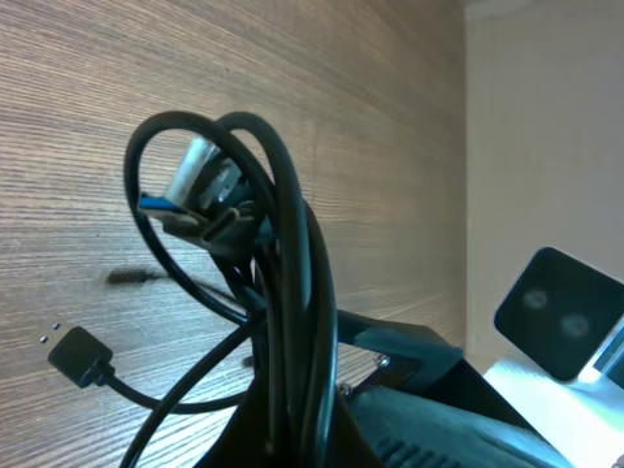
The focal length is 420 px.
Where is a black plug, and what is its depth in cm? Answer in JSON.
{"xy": [81, 355], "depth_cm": 24.2}
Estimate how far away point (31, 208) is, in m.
0.224
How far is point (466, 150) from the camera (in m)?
0.773
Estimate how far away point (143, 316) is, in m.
0.275
